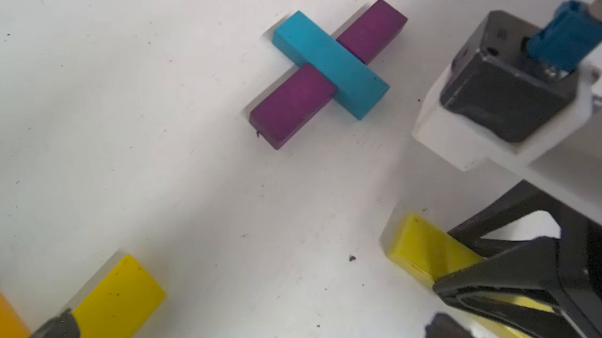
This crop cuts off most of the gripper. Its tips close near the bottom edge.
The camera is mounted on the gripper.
Could you say whether the teal block at [304, 41] or the long yellow block at [424, 251] is closer to the end effector tips?
=> The long yellow block
Does the short yellow block at [123, 300] sit on the left-hand side of the gripper in this picture? (Y/N)
=> Y
What's the along-axis gap between the gripper tips and the short yellow block at [123, 300]? [centimetres]
=> 6.9 cm
